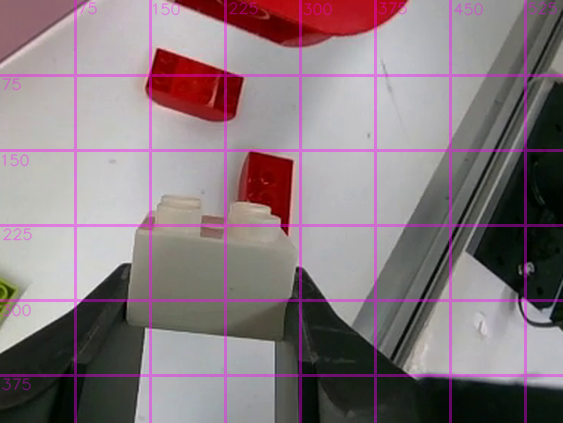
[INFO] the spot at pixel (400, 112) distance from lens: 471 mm
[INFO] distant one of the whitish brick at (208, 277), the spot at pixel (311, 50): the spot at pixel (311, 50)
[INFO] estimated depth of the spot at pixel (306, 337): 98 mm
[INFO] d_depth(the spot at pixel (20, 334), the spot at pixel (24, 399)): 261 mm
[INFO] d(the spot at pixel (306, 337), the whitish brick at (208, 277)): 31 mm
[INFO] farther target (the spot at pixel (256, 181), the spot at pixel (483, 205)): the spot at pixel (483, 205)
